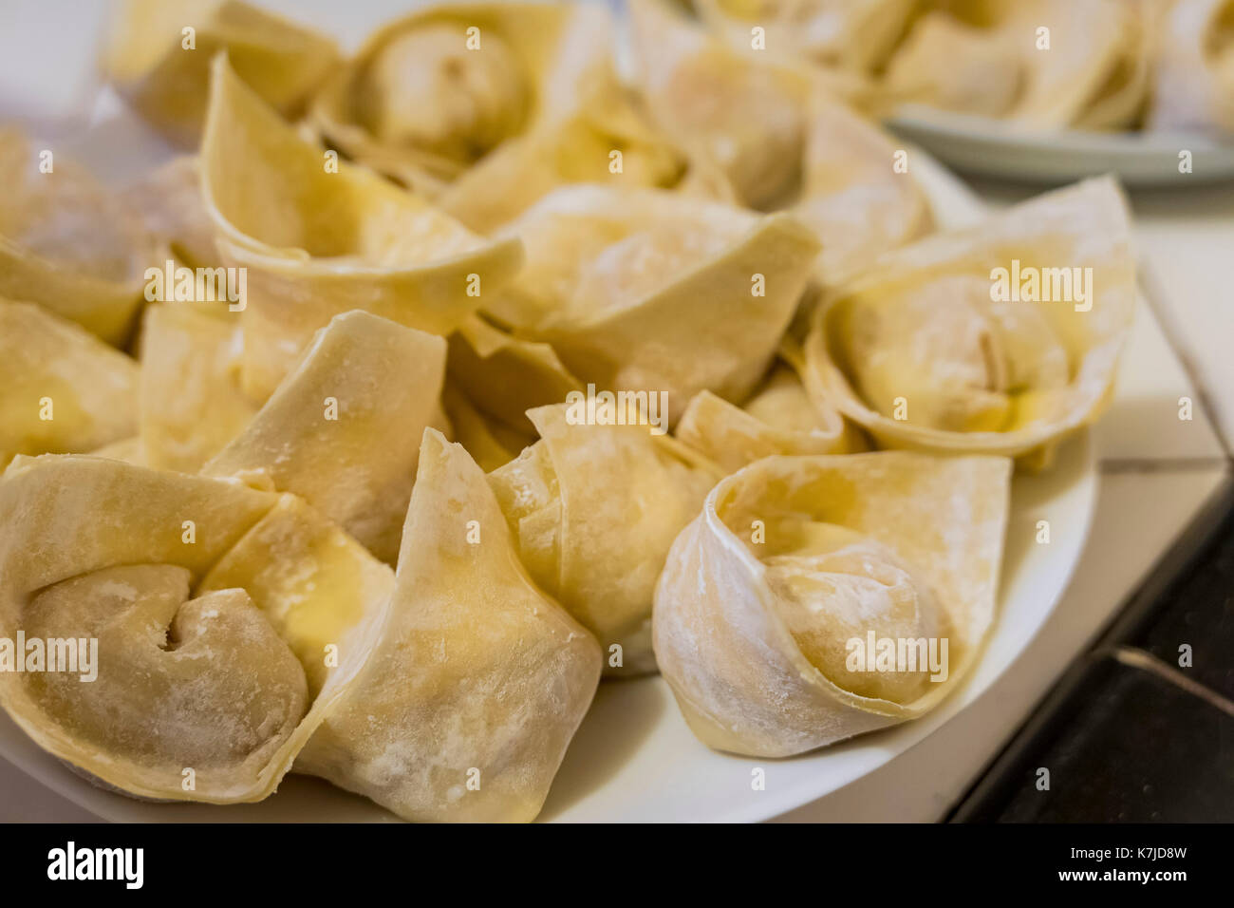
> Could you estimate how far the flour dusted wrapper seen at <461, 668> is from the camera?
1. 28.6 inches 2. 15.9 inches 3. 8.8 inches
3
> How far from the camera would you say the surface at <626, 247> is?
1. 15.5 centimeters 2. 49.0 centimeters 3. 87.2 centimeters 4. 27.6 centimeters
4
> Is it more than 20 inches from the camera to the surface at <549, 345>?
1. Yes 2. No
2
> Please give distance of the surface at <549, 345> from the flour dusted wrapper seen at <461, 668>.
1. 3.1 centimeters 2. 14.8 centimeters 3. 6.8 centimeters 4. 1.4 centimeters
3
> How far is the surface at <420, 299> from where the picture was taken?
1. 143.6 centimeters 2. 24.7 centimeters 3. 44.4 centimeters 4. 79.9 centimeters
2
